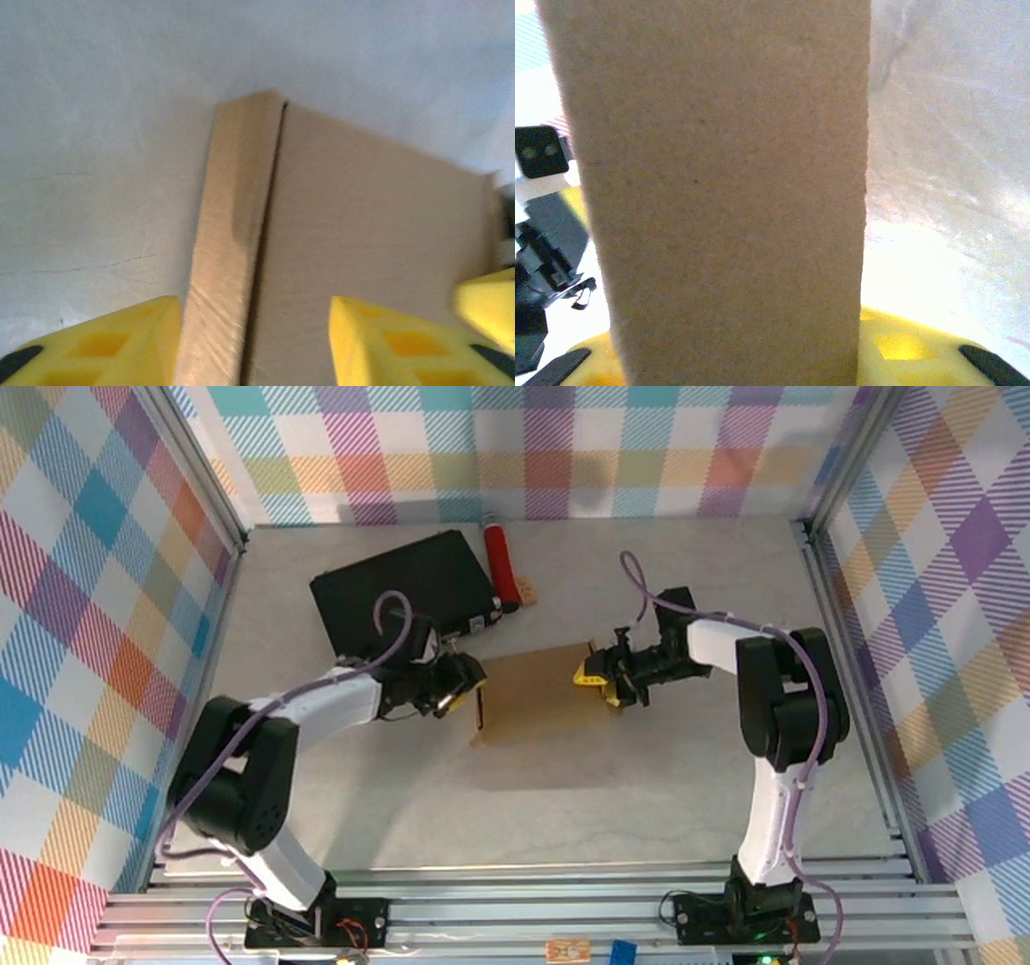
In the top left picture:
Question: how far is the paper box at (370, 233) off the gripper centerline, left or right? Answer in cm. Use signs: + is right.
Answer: 5.4

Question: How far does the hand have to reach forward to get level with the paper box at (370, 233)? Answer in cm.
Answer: 5.5

